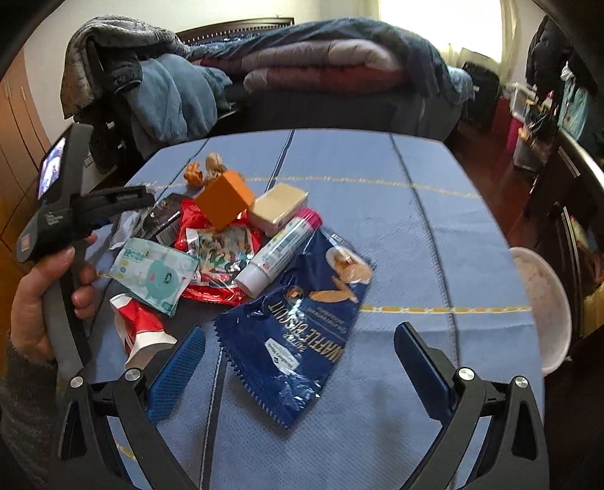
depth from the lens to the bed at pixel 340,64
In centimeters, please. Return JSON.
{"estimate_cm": 43.5}
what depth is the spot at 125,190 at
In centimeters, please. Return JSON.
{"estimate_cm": 16.3}
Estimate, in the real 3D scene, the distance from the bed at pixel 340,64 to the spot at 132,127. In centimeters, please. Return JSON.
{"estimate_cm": 62.5}
